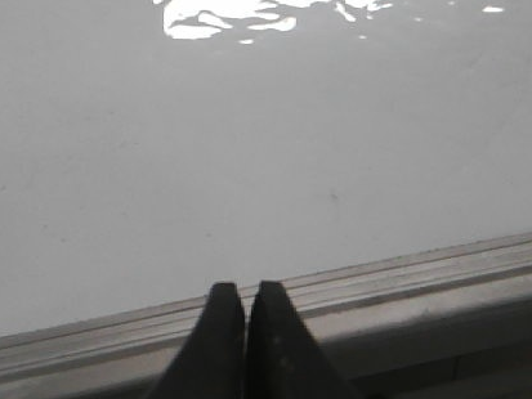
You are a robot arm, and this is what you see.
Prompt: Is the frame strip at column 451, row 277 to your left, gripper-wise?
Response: no

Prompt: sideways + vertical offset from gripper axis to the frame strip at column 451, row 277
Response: 5.7 cm right and 2.1 cm down

